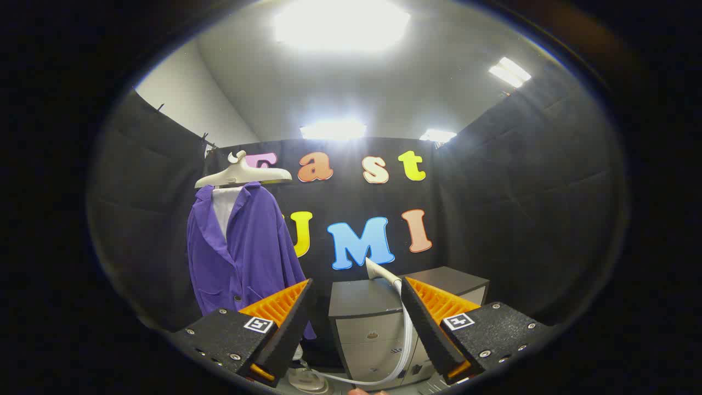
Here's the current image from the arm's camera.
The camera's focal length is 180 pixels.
- the purple jacket at (241, 252) → pixel (223, 114) length (feet): 8
- measured depth of pixel (383, 254) (feet): 3
- depth at pixel (327, 221) (feet): 3
- pixel (335, 143) distance from lens (feet): 4
